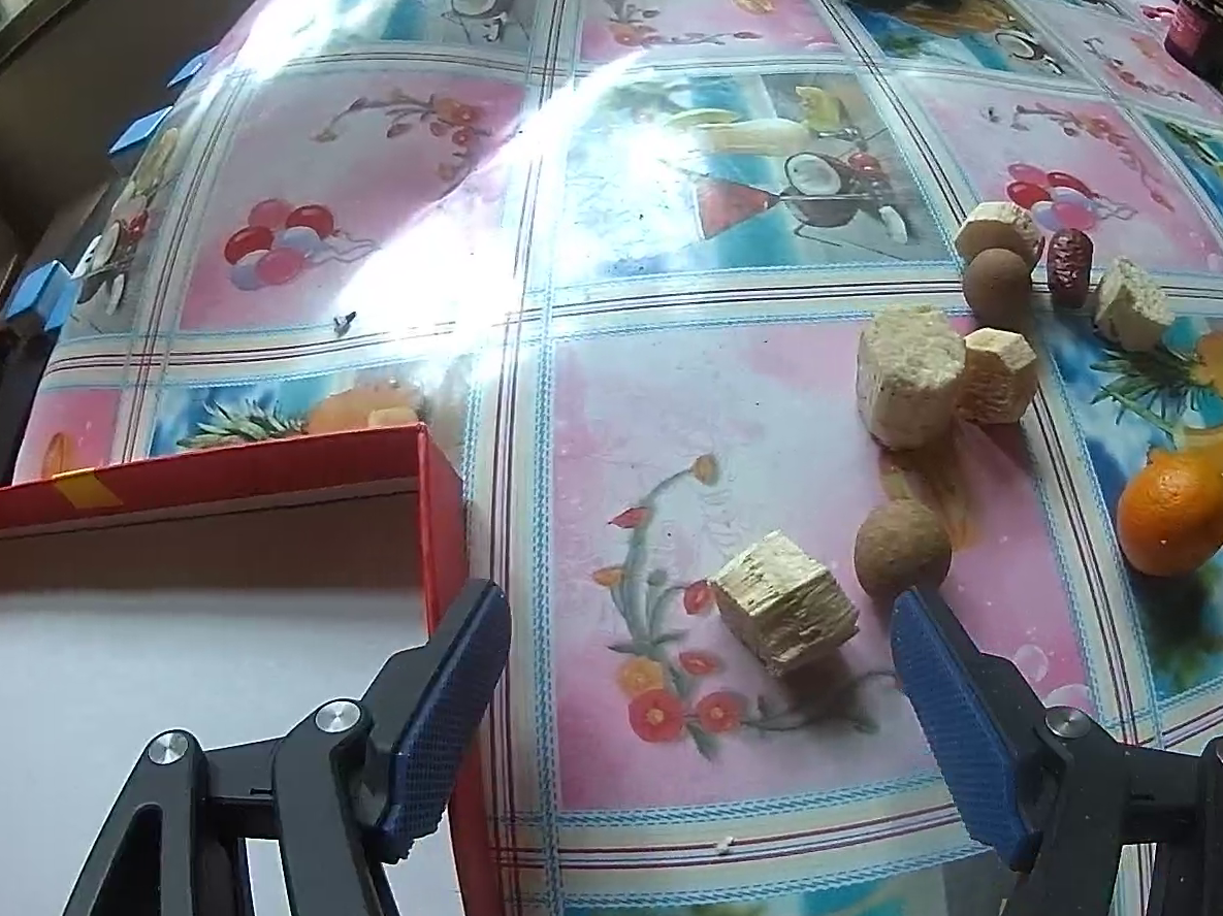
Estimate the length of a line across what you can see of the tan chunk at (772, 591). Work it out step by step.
Actual size ≈ 2.6 cm
Endpoints: (743, 551), (819, 656)
Size in pixels = √((819 − 743)² + (656 − 551)²) = 130 px
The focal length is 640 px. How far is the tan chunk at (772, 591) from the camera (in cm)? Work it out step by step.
Distance = focal length × actual size ÷ size in pixels = 640 × 2.6 ÷ 130 = 12.8 cm
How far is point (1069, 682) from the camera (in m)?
0.129
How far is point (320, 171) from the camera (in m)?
0.203
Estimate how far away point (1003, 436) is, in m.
0.162
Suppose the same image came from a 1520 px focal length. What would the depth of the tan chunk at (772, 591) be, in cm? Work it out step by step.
Distance = focal length × actual size ÷ size in pixels = 1520 × 2.6 ÷ 130 = 30.4 cm
